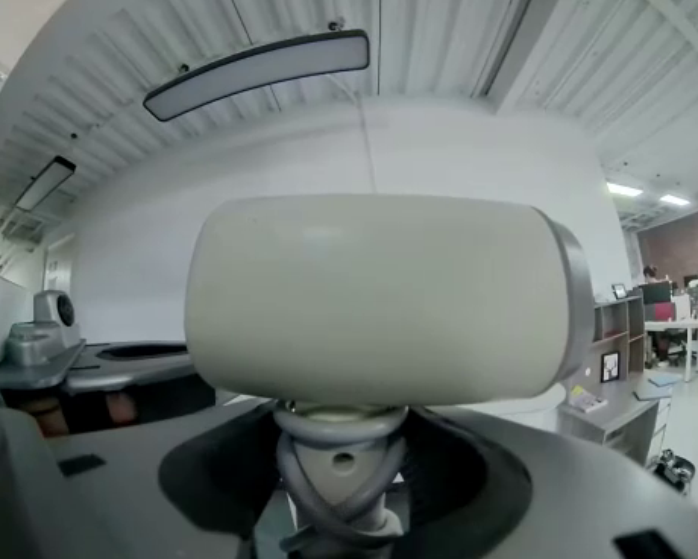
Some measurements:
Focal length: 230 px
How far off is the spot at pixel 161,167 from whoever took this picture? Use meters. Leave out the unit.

1.39

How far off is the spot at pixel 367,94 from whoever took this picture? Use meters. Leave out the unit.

1.33

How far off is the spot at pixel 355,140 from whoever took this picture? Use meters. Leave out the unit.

1.28

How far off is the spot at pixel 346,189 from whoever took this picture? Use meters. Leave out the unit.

1.24

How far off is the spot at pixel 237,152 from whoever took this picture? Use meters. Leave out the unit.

1.33

